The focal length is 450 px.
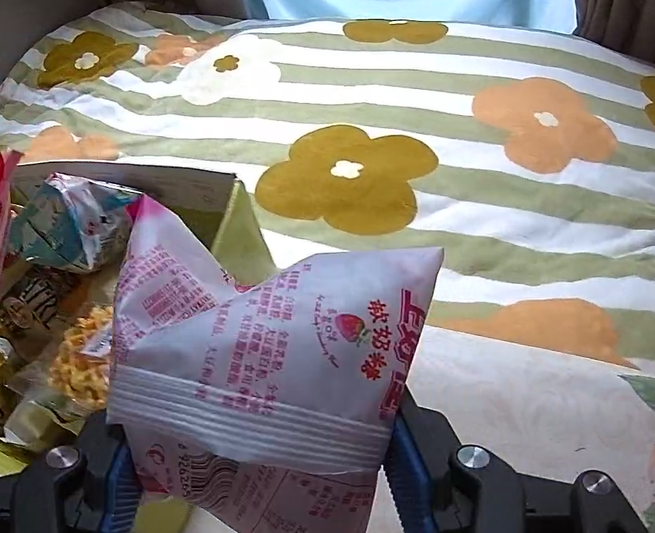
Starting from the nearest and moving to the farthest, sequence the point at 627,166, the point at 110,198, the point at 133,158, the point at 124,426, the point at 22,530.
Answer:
the point at 22,530 < the point at 124,426 < the point at 110,198 < the point at 627,166 < the point at 133,158

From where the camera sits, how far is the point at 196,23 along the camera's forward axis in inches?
45.95

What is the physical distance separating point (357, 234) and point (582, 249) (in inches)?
13.05

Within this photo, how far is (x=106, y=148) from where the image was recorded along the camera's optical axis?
818 mm

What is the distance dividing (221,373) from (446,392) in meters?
0.247

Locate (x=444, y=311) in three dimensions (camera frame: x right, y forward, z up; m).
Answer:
(0.139, 0.515, -0.053)

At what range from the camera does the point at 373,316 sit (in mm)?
102

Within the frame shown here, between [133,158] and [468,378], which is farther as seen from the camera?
[133,158]

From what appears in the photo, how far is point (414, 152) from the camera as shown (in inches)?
27.76

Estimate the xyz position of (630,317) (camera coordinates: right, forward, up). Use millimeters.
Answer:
(362, 433, -61)

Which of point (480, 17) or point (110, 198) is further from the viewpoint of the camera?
point (480, 17)

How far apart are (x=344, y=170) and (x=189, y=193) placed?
42.0cm

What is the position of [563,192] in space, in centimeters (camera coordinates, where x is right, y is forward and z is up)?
(37.3, 61.9, 11.2)

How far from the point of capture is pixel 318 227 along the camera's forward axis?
63.4cm

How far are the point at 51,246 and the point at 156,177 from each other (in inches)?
3.70

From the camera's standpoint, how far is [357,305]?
0.334 ft

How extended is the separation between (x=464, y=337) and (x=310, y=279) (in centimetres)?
25.6

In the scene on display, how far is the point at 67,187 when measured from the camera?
0.884 ft

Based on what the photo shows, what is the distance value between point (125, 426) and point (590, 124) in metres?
0.857

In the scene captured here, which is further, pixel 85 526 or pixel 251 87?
pixel 251 87

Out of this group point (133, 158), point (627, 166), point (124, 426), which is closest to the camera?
point (124, 426)

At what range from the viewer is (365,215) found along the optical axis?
2.102ft

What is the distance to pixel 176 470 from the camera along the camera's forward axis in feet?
0.289
